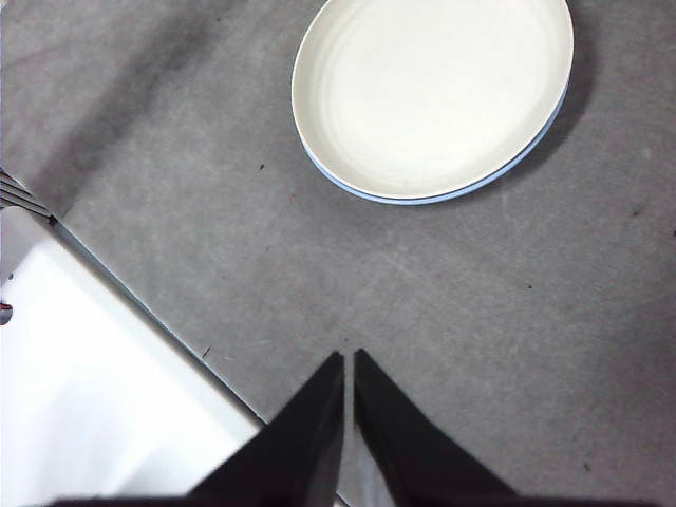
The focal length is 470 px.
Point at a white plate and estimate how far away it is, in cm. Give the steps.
Location: (431, 93)
Endpoints: (292, 102), (562, 102)
Apparent size = 562 - 292 = 270 px
Actual size ~ 19.4 cm
Distance = focal length * actual size / apparent size = 470 * 19.4 / 270 = 33.8 cm
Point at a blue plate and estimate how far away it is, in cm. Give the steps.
Location: (423, 196)
Endpoints: (292, 102), (562, 102)
Apparent size = 562 - 292 = 270 px
Actual size ~ 19.4 cm
Distance = focal length * actual size / apparent size = 470 * 19.4 / 270 = 33.8 cm
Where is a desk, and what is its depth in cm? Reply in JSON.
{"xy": [508, 339], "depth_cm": 30.0}
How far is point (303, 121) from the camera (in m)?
0.377
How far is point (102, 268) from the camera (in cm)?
43.0
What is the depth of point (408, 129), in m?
0.361
